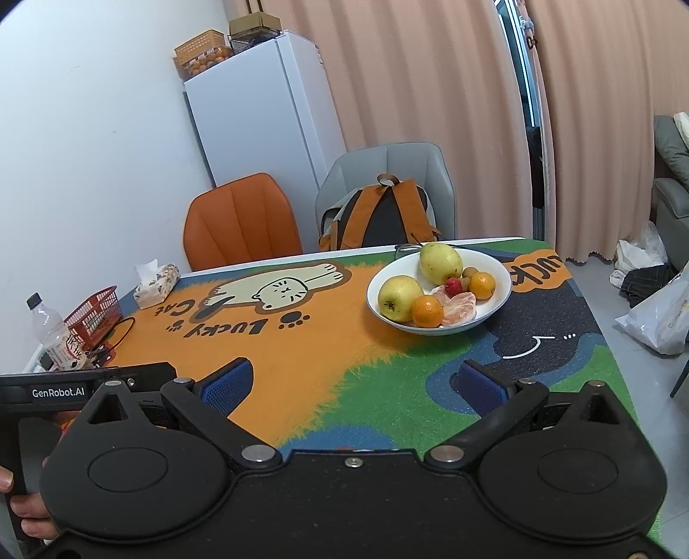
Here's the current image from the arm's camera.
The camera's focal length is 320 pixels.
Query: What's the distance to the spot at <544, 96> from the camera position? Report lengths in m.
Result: Roughly 1.163 m.
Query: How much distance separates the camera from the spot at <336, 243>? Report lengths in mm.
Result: Roughly 925 mm.
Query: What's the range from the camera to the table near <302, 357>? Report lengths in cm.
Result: Roughly 43.2 cm.
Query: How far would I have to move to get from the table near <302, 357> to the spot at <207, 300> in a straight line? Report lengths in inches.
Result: Roughly 13.7 in.
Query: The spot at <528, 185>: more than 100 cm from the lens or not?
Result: Yes.
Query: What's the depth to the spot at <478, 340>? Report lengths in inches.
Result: Roughly 14.8 in.
